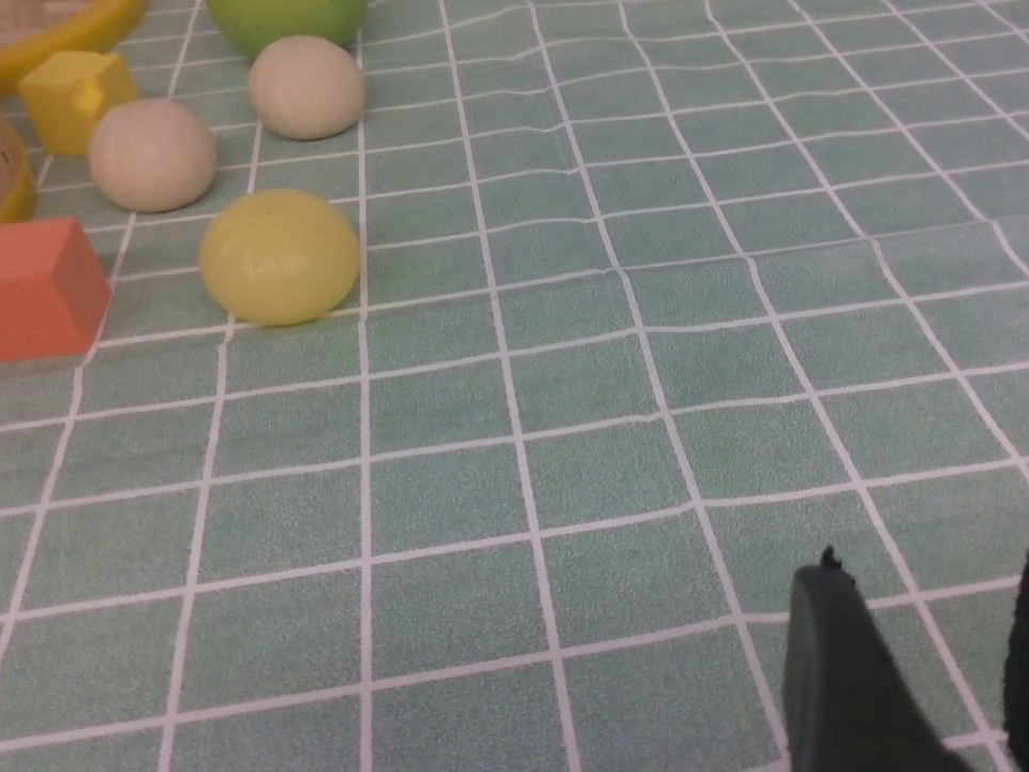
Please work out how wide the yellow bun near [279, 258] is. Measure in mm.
Around 55 mm.
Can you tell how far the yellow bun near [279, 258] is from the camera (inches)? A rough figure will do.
Around 13 in.
